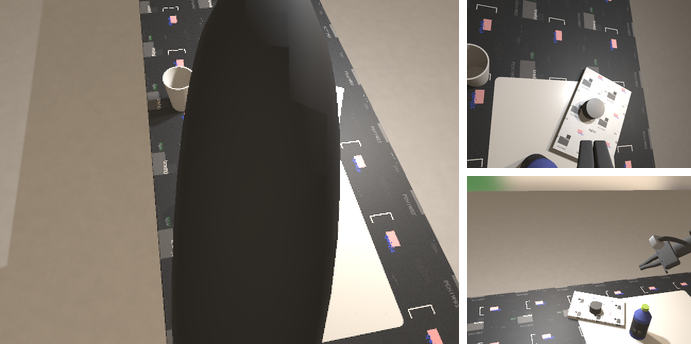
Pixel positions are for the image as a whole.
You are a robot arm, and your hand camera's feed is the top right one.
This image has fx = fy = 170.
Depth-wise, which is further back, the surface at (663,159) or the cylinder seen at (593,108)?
The surface at (663,159)
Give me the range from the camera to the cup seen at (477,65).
~42.4 centimeters
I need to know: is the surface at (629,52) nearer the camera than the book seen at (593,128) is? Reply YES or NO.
NO
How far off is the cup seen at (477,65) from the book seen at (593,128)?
~34.0 centimeters
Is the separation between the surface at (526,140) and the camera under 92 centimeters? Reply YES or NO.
YES
